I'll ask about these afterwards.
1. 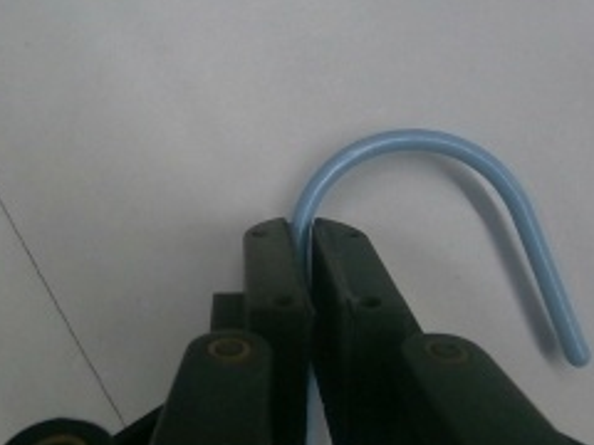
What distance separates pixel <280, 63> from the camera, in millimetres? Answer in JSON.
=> {"result_mm": 116}
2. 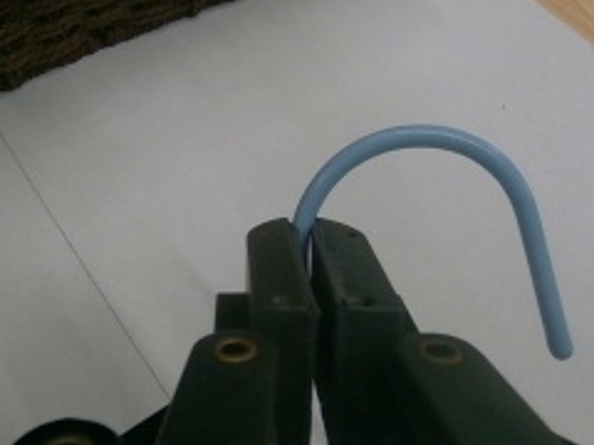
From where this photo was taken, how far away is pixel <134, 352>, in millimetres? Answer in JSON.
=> {"result_mm": 192}
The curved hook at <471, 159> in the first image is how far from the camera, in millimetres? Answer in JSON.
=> {"result_mm": 114}
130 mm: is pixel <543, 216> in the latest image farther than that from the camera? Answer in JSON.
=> {"result": true}
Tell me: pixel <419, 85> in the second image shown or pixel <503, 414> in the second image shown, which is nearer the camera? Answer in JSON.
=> {"result": "pixel <503, 414> in the second image shown"}
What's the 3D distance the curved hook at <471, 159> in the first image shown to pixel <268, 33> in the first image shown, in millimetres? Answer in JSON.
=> {"result_mm": 50}
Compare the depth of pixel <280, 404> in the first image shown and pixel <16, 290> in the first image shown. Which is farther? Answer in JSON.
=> {"result": "pixel <16, 290> in the first image shown"}
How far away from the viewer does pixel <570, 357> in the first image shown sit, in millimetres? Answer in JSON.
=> {"result_mm": 112}
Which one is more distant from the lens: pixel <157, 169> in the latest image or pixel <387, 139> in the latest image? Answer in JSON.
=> {"result": "pixel <157, 169> in the latest image"}
